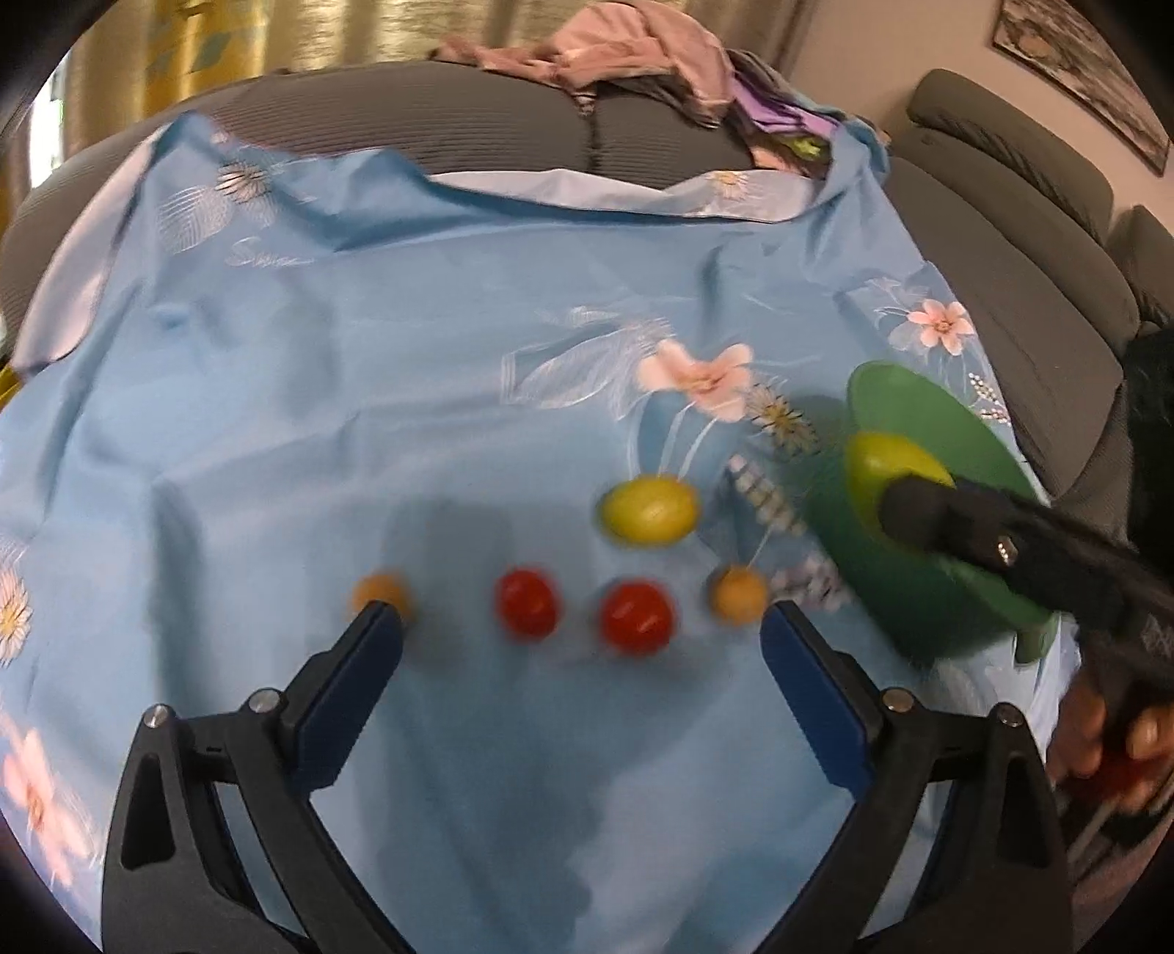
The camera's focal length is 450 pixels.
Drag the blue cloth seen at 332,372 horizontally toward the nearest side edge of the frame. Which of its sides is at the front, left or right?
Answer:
Left.
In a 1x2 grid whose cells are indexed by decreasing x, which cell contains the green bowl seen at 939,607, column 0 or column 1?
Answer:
Column 0.
